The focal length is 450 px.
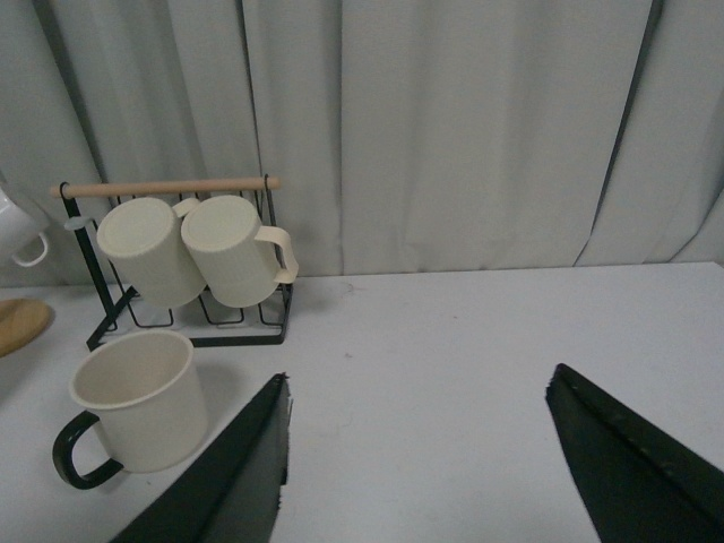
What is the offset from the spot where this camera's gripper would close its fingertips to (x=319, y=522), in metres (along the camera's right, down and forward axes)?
(-0.041, 0.165, 0.241)

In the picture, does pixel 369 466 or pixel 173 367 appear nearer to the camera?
pixel 369 466

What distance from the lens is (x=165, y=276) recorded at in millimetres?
451

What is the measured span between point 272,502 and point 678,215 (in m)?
0.699

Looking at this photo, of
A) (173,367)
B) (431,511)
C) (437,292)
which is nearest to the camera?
(431,511)

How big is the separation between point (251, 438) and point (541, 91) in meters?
0.534

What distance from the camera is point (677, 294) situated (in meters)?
0.601

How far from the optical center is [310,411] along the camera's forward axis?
440 millimetres

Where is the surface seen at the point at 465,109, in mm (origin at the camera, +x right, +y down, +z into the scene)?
(117, -192, 513)

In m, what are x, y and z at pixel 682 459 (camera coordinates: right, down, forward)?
(0.049, 0.028, 0.069)

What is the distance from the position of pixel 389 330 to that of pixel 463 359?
0.095 metres

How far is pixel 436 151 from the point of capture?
541mm

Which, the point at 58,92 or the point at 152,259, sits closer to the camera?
the point at 152,259

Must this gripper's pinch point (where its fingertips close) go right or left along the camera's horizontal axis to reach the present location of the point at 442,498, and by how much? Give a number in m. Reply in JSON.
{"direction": "right", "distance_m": 0.056}

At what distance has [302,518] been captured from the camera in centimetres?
34.5

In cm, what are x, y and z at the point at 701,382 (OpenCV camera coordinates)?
(35.0, 10.9, 46.0)

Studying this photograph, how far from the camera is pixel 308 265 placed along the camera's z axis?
0.647 metres

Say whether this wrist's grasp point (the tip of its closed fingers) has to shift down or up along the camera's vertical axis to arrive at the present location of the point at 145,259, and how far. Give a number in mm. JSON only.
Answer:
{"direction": "up", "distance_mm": 39}

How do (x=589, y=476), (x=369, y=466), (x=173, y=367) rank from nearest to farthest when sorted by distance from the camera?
(x=589, y=476)
(x=369, y=466)
(x=173, y=367)

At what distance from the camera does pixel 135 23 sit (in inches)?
17.59

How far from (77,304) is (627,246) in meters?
0.773

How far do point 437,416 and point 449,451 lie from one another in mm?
41

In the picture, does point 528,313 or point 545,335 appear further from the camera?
point 528,313

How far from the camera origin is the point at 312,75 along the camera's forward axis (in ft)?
1.591

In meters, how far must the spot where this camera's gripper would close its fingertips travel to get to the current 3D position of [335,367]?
0.403

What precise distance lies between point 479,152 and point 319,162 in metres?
0.194

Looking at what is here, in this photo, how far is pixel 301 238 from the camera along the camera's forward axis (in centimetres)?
61.4
